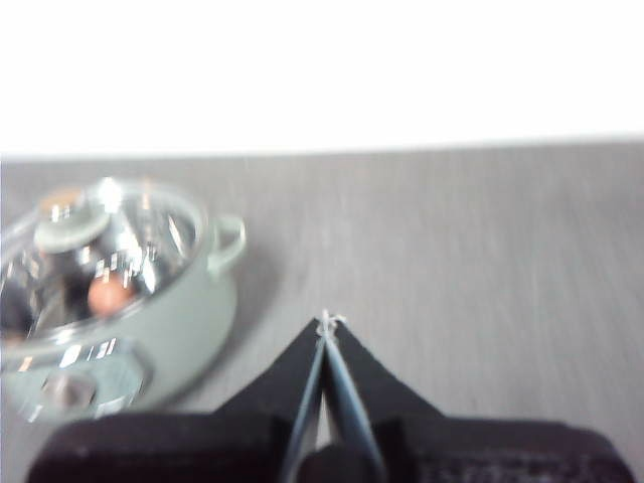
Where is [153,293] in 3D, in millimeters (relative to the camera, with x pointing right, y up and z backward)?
(-152, -46, -392)

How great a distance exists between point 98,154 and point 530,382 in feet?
2.86

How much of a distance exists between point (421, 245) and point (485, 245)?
0.268 ft

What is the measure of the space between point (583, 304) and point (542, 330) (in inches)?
2.45

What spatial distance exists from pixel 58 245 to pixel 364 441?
1.383 ft

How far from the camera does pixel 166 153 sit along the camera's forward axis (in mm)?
894

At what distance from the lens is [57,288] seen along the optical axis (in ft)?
1.61

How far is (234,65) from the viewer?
0.76m

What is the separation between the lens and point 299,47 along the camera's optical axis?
731 mm

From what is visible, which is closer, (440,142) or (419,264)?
(419,264)

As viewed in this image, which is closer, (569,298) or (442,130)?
(569,298)

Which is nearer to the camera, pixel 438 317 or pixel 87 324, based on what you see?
pixel 87 324

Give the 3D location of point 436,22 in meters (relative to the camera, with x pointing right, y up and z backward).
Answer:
(0.158, 0.325, -0.680)

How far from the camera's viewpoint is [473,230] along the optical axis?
2.019ft

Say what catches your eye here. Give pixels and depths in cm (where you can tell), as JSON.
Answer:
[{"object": "lid", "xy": [96, 251]}, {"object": "brown-orange egg", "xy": [109, 295], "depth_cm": 47.7}, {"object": "pot", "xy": [151, 331], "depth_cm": 39.3}]

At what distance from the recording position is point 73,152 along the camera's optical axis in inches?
36.31

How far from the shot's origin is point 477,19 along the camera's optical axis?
670mm

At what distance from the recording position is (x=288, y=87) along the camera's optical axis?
2.546 ft
